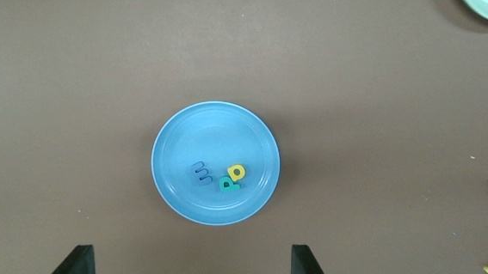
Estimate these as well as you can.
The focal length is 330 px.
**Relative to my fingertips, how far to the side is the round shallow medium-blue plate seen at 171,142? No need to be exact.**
left 58 mm

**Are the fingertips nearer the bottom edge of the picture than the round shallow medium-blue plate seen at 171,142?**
yes

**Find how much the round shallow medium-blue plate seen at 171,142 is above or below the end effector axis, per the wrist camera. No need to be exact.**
up 6 mm

